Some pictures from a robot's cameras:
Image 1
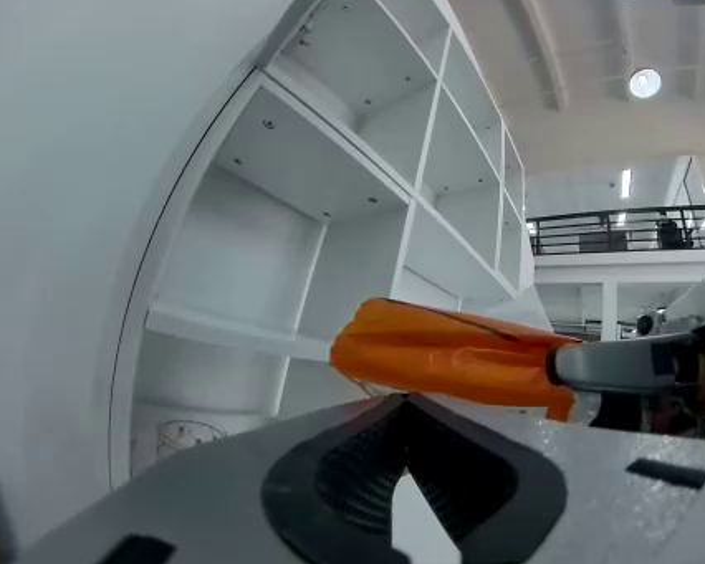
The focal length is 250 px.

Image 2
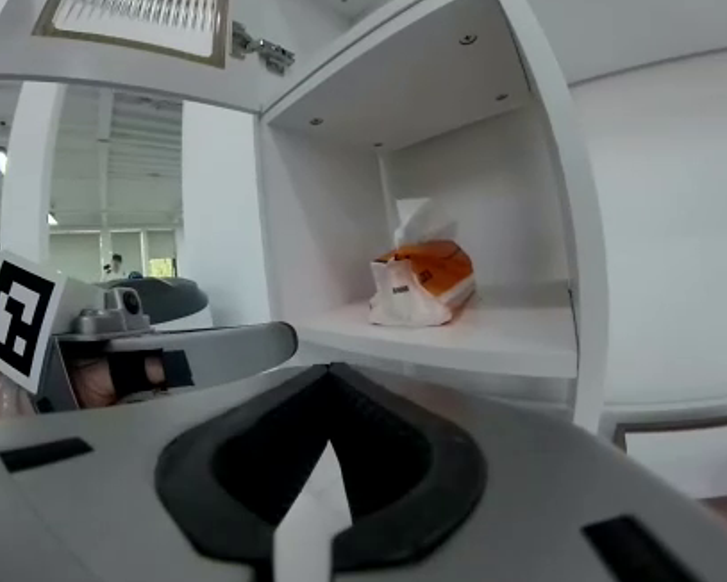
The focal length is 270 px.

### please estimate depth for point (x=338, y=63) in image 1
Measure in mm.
approx. 458 millimetres

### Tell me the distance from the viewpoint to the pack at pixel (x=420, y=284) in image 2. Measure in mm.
approx. 224 millimetres

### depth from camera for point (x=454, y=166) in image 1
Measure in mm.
approx. 676 millimetres

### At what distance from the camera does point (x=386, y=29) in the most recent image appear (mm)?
approx. 146 millimetres

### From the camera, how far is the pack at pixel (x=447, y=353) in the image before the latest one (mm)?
approx. 144 millimetres

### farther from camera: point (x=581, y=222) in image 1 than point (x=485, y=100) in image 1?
yep

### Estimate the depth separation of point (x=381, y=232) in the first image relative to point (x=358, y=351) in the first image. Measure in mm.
approx. 232 millimetres

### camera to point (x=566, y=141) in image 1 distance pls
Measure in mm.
approx. 2730 millimetres

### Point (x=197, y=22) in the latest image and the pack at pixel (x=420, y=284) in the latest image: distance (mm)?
approx. 381 millimetres

